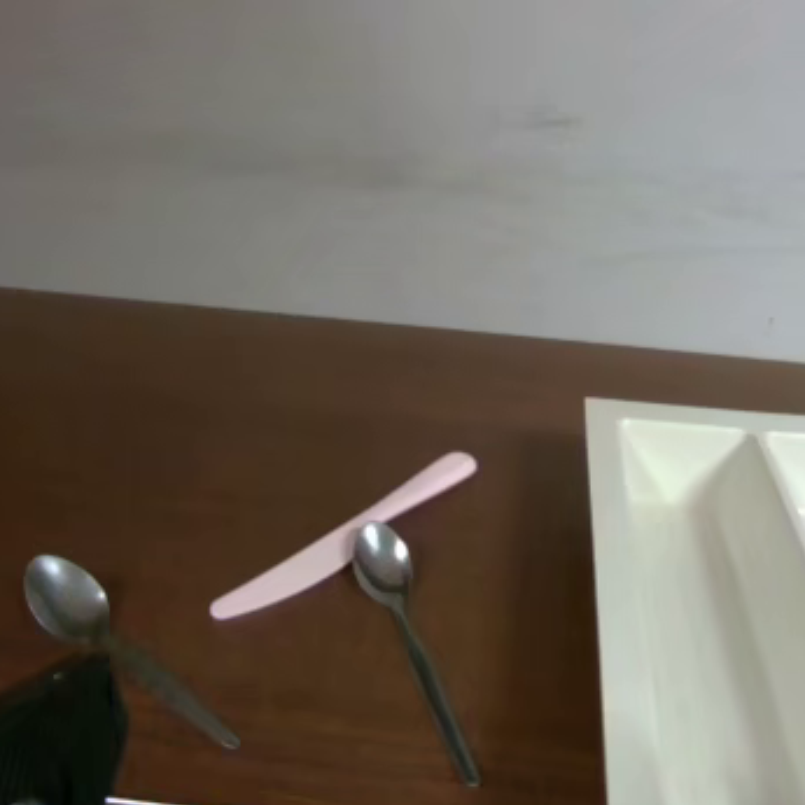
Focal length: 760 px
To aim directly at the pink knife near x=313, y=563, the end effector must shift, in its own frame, down.
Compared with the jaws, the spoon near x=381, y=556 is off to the left.
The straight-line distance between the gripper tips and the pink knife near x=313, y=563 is 28.6 centimeters.
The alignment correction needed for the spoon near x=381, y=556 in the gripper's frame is 4.8 centimeters to the left and 13.7 centimeters down.
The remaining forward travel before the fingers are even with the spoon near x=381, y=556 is 21.5 centimeters.
